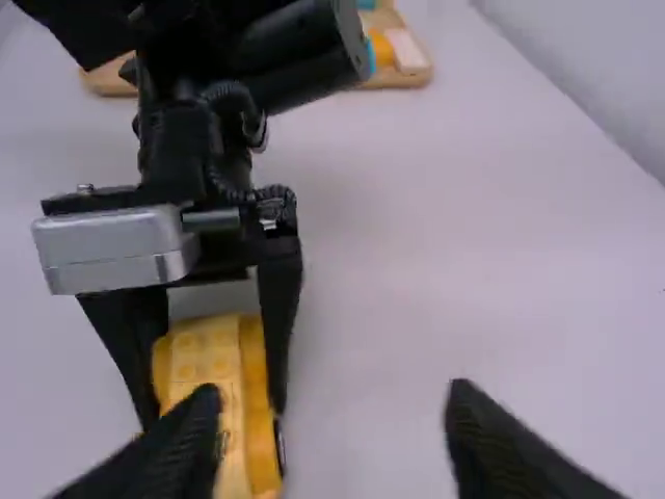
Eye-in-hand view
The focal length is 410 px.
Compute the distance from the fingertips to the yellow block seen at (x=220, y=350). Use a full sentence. The distance separating the yellow block seen at (x=220, y=350) from the fingertips is 10.6 centimeters.
